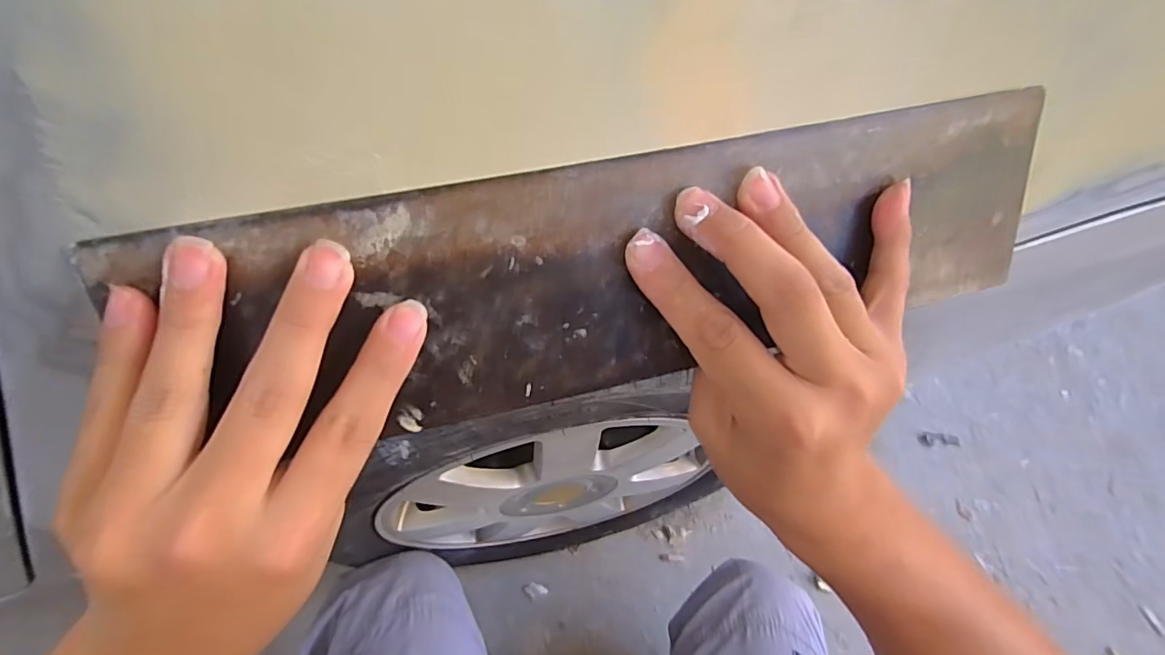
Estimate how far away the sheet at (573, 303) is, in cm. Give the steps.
Opposite edges: (96, 309), (1033, 152)
True span ≈ 37.4 cm
Span in pixels = √((1033 - 96)² + (309 - 152)²) = 950 px
Focal length ≈ 530 px
Distance = focal length × true span / span in pixels = 530 × 37.4 / 950 = 20.9 cm
